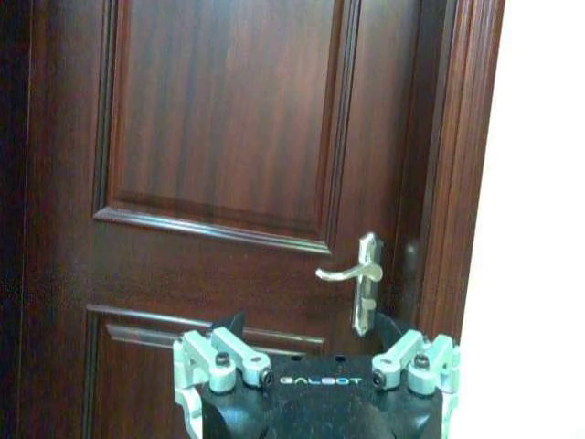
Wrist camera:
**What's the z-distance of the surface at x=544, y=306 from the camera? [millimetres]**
Maybe 489 millimetres.

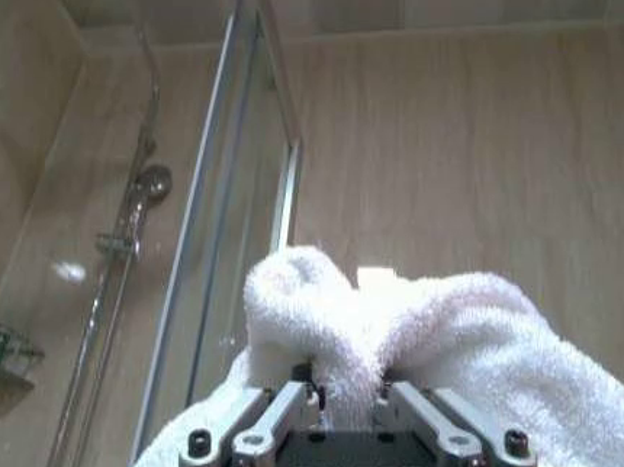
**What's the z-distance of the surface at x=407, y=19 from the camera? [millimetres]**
Maybe 1514 millimetres.

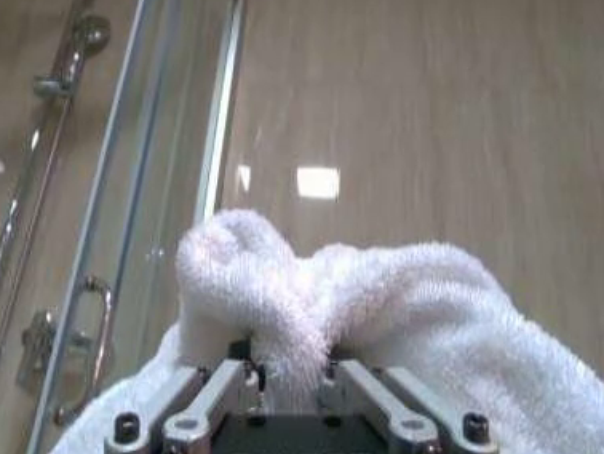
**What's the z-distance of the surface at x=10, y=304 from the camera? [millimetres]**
Maybe 1204 millimetres.

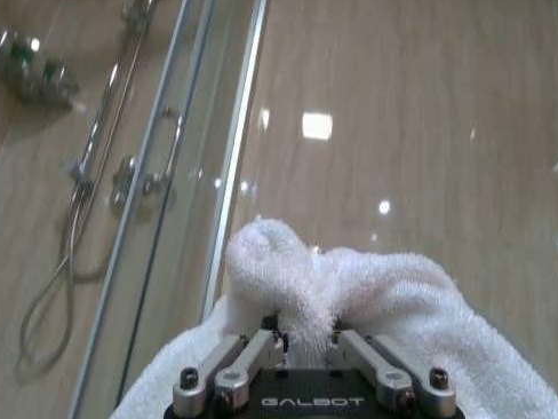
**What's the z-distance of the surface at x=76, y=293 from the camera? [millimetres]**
Maybe 1136 millimetres.

